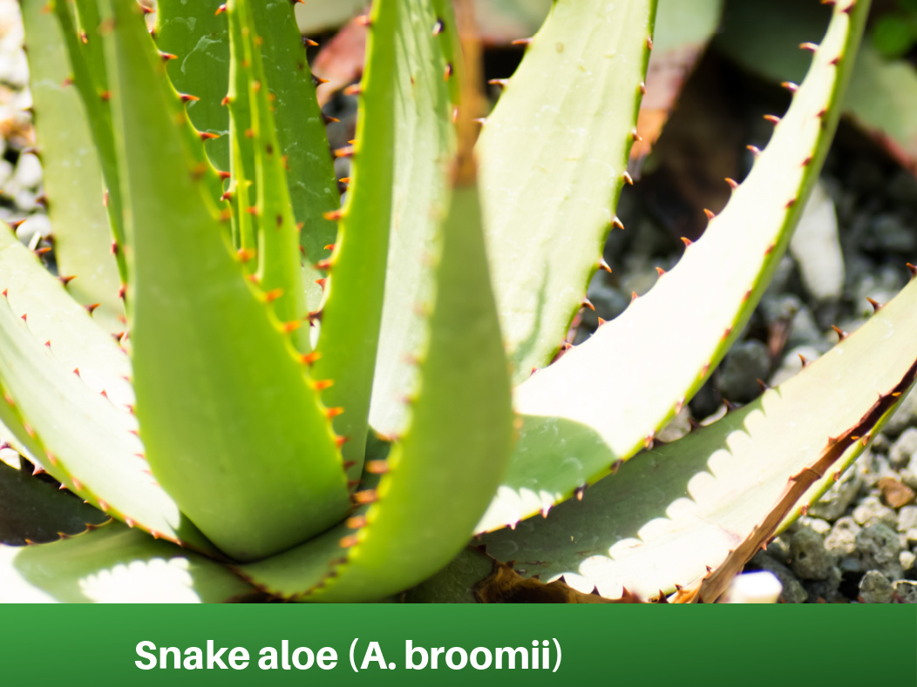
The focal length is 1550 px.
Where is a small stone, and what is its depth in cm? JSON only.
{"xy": [818, 247], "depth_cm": 68.8}
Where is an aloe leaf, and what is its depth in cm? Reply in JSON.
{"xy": [206, 321], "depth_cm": 40.4}
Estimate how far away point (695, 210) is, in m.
0.69
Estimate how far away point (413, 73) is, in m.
0.50
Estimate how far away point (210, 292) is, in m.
0.40
